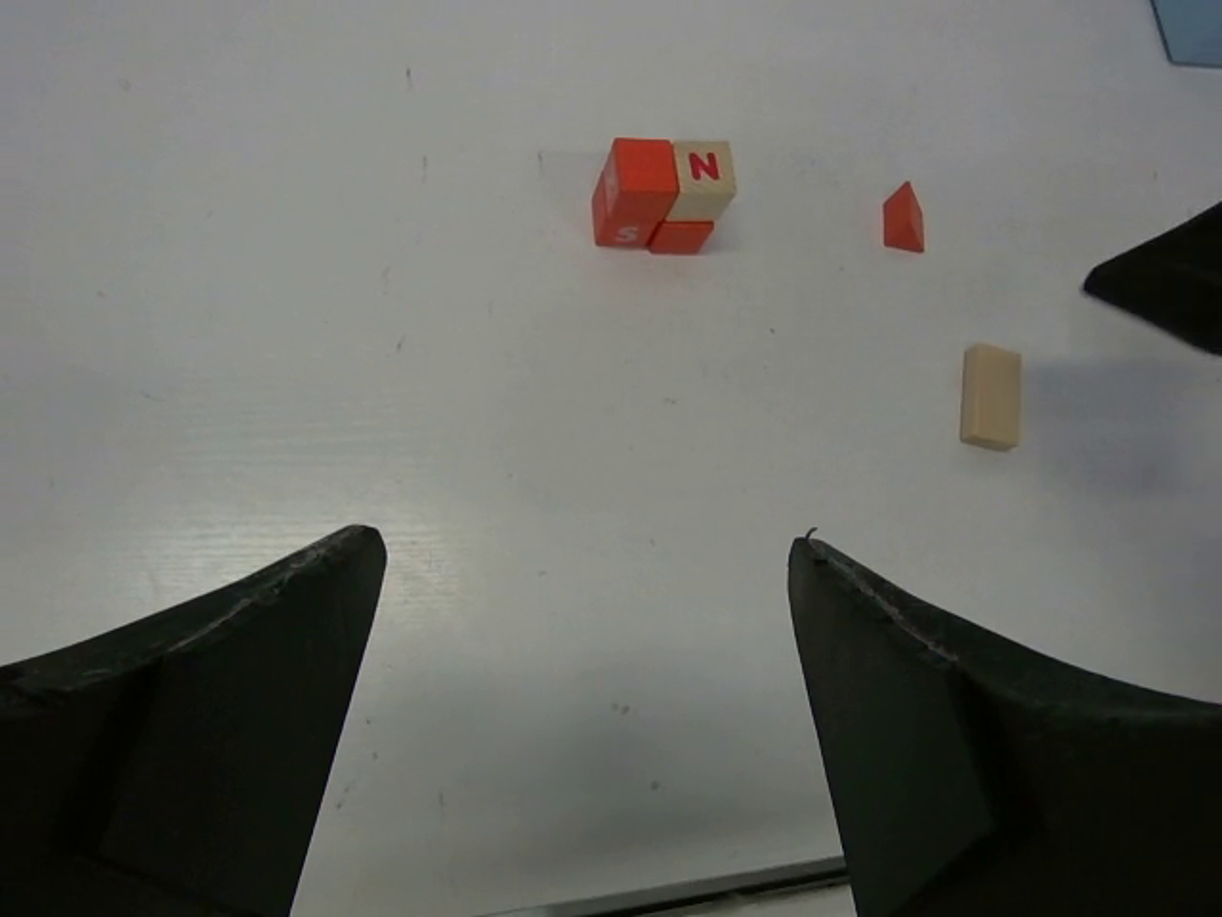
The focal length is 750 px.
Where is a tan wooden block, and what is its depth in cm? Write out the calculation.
Pixel: (990, 419)
Edge pixels: (964, 396), (1021, 398)
Apparent span = sqrt((1021 - 964)^2 + (398 - 396)^2) = 57 px
Actual span ≈ 3.5 cm
Depth = focal length * actual span / apparent span = 750 * 3.5 / 57 = 46.1 cm
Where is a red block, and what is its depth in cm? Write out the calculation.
Pixel: (676, 237)
Edge pixels: (652, 237), (707, 237)
Apparent span = 707 - 652 = 55 px
Actual span ≈ 3.1 cm
Depth = focal length * actual span / apparent span = 750 * 3.1 / 55 = 42.3 cm
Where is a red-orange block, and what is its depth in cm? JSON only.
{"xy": [638, 182], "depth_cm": 36.4}
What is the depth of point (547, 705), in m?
0.359
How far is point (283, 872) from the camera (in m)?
0.109
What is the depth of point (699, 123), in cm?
44.9
